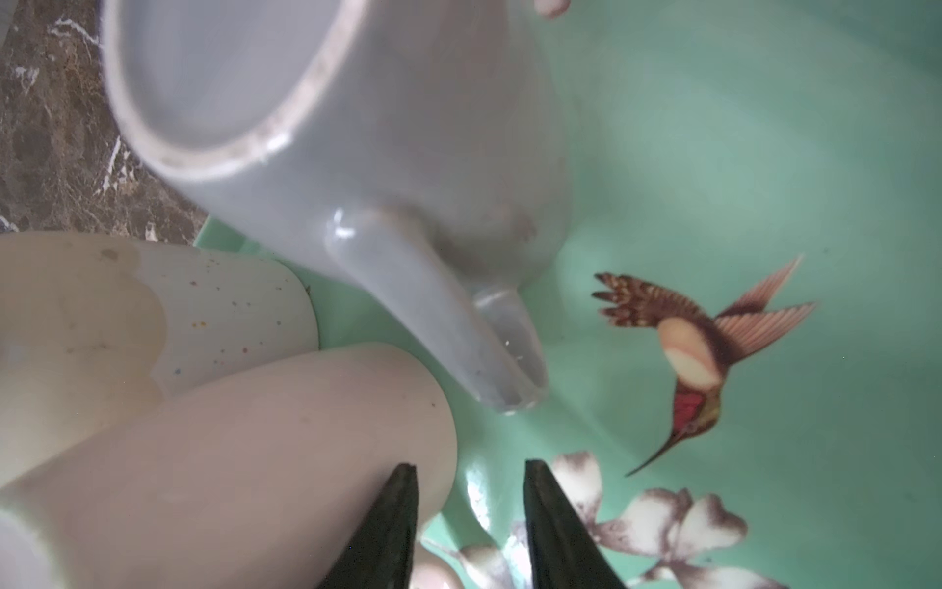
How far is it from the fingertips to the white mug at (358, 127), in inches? Around 3.5in to the white mug at (358, 127).
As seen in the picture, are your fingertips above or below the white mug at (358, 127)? The fingertips appear below the white mug at (358, 127) in the picture.
